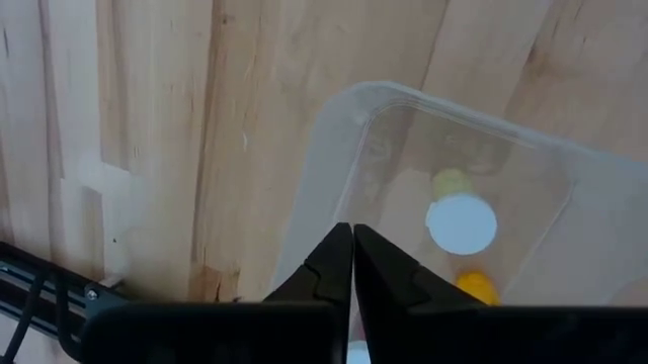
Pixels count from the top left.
I need the width of the white round cap near (460, 218). (in centimeters) Format: JSON
Answer: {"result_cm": 2.8}
From this vantage point, how far off is the white round cap near (460, 218) (centimeters)? Format: JSON
Answer: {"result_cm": 13.9}
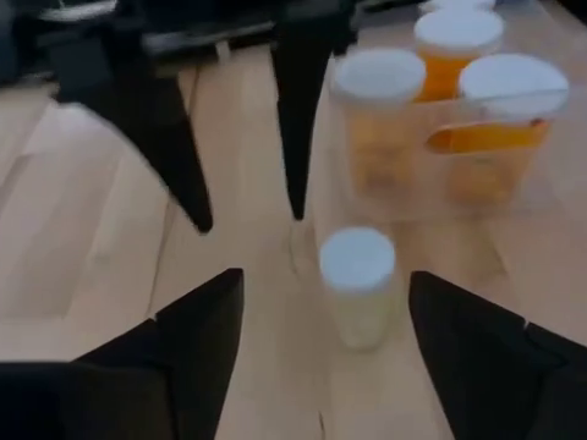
I need the width of the white cap near (357, 251). (in centimeters) Format: JSON
Answer: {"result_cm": 2.7}
From this vantage point, how far off is the white cap near (357, 251) (centimeters)? Format: JSON
Answer: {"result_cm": 14.3}
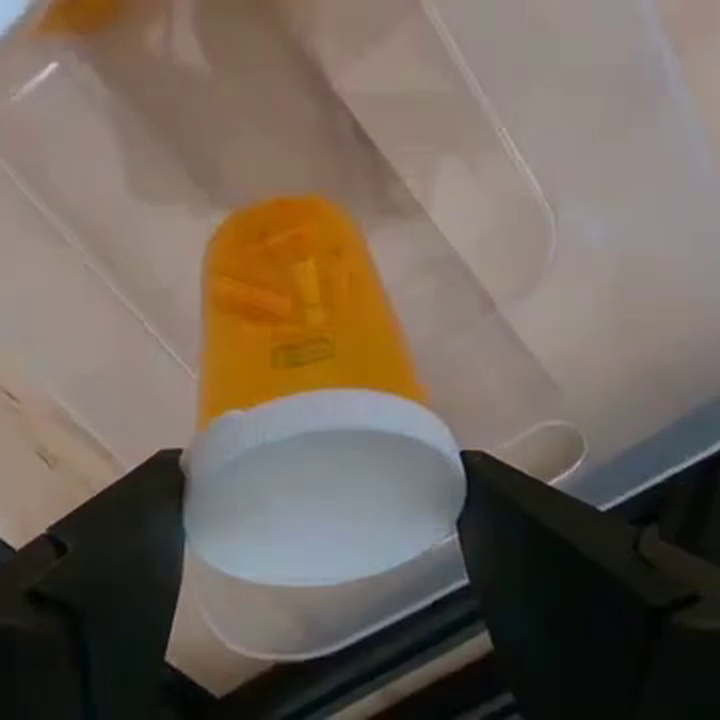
From this vantage point, how far off is the white cap near (327, 487) (centimeters)? Format: JSON
Answer: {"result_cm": 9.8}
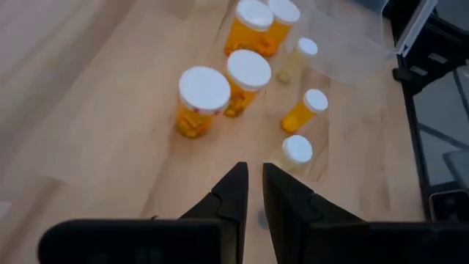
From this vantage point, how far off is the small bottle near (204, 85) (centimeters)? Format: JSON
Answer: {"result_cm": 20.5}
